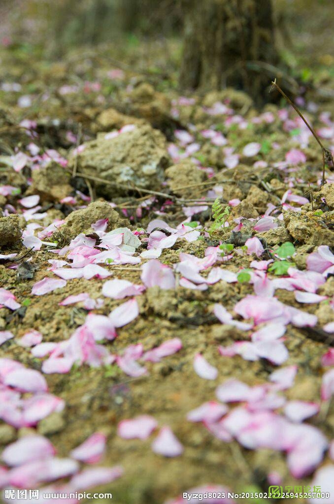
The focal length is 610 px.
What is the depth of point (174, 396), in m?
0.236
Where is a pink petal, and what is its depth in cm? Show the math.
Pixel: (42, 471)
Opposite edges: (9, 479), (78, 463)
Size in the image = √((78 - 9)² + (479 - 463)²) = 71 px
Real size ≈ 2.5 cm
Distance from the camera = focal length × real size / size in the image = 610 × 2.5 / 71 = 21.5 cm
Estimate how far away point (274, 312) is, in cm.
27.1
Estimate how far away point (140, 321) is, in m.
0.277
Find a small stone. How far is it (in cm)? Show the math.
Pixel: (124, 160)
Opposite edges: (70, 167), (167, 153)
Size in the image = √((167 - 70)² + (167 - 153)²) = 98 px
Real size ≈ 6.9 cm
Distance from the camera = focal length × real size / size in the image = 610 × 6.9 / 98 = 42.9 cm
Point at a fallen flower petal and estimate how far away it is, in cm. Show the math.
Pixel: (137, 427)
Opposite edges: (117, 432), (157, 423)
Size in the image = √((157 - 117)² + (432 - 423)²) = 41 px
Real size ≈ 1.5 cm
Distance from the camera = focal length × real size / size in the image = 610 × 1.5 / 41 = 22.3 cm
